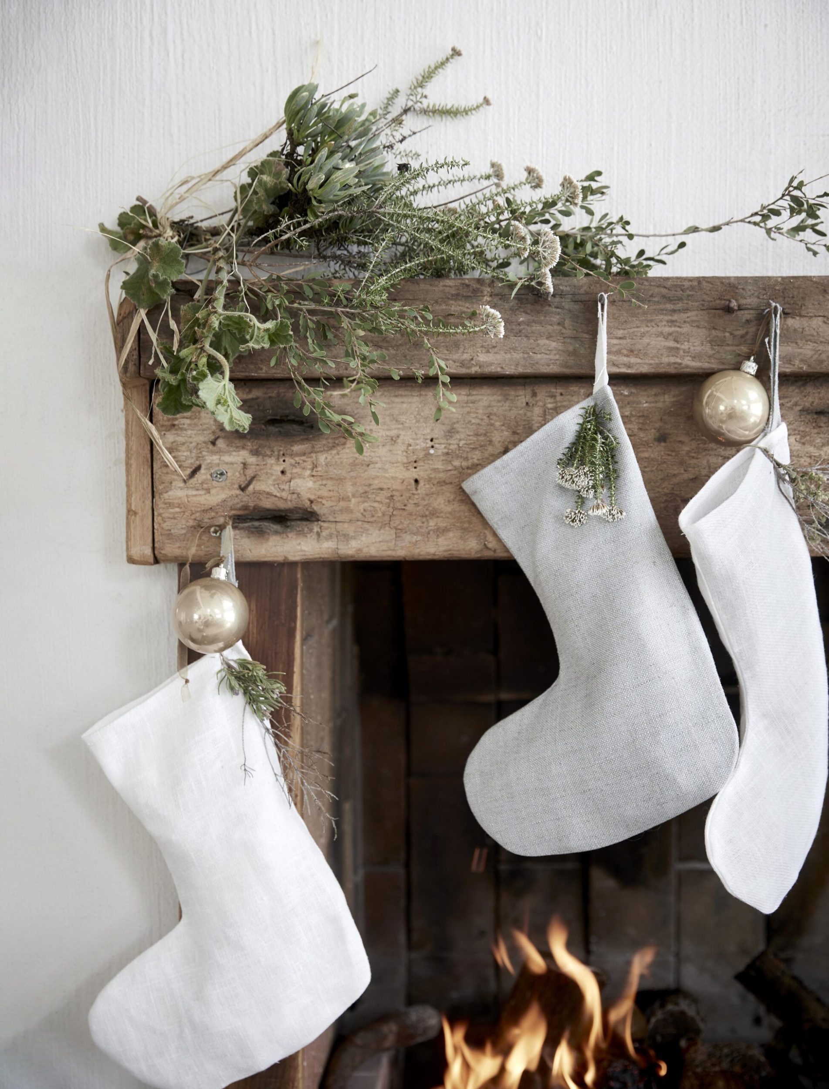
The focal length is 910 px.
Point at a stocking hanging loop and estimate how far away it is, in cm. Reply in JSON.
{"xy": [773, 364], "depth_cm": 82.9}
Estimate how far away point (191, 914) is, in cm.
86.0
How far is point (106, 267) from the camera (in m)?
0.91
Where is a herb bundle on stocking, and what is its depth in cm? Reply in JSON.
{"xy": [590, 468], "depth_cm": 81.2}
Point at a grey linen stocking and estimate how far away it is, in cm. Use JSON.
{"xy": [611, 661], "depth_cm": 80.7}
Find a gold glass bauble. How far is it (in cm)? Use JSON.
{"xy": [731, 407], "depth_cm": 80.4}
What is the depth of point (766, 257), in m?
0.91
